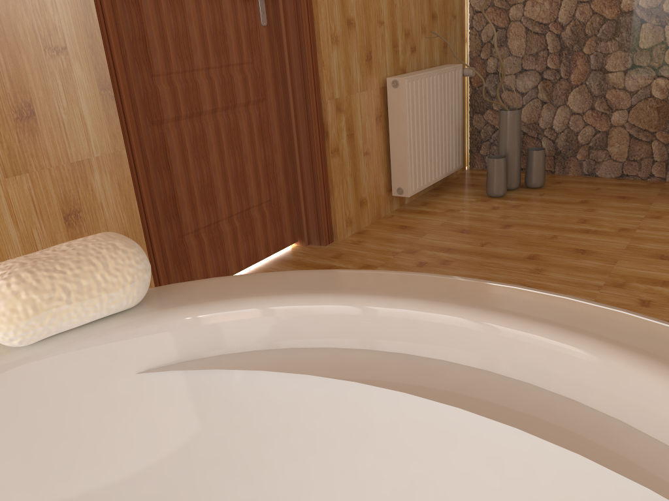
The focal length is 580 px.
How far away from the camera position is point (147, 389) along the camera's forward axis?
584mm

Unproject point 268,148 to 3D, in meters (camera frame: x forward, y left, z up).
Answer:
(2.49, 0.29, 0.44)

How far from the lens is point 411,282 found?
594mm

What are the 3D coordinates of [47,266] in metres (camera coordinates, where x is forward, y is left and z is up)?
(0.52, 0.26, -0.01)

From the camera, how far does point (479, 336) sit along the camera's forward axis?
523mm

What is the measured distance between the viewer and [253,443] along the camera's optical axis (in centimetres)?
62

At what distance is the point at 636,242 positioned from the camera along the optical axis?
2.44 meters

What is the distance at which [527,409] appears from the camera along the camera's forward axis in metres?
0.47

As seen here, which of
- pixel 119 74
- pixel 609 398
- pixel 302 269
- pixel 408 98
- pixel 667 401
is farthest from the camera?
pixel 408 98

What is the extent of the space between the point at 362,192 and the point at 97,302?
93.4 inches

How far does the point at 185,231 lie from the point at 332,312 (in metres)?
1.70

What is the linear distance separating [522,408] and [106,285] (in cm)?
39

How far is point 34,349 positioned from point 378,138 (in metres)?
2.51

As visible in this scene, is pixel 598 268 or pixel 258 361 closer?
pixel 258 361

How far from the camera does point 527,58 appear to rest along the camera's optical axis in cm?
339

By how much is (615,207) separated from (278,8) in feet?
6.15

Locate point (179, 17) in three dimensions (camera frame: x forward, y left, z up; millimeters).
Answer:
(2022, 541, 815)

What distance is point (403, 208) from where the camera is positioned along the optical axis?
316 cm

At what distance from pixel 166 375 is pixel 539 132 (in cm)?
334

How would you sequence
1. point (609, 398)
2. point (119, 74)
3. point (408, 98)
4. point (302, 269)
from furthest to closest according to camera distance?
point (408, 98), point (302, 269), point (119, 74), point (609, 398)

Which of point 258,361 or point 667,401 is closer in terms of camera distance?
point 667,401

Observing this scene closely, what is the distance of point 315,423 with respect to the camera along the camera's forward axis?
61 centimetres
